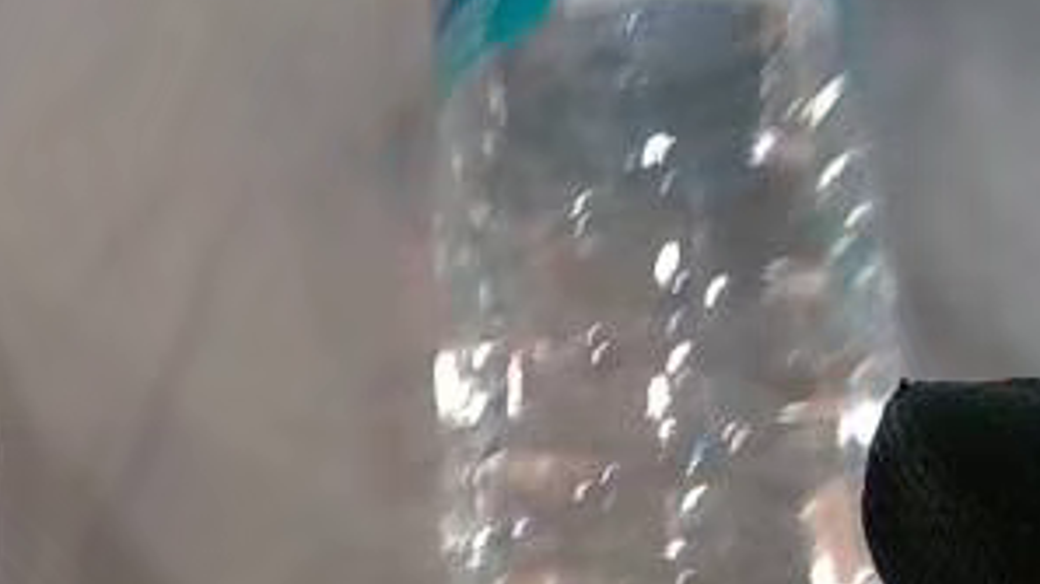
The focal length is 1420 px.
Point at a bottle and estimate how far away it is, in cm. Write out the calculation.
Location: (670, 340)
Endpoints: (440, 192), (859, 134)
Span in pixels = √((859 - 440)² + (192 - 134)²) = 423 px
Actual span ≈ 6.0 cm
Distance from the camera = focal length × actual span / span in pixels = 1420 × 6.0 / 423 = 20.1 cm
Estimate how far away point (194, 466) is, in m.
0.217
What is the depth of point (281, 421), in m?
0.215
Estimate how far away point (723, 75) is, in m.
0.193
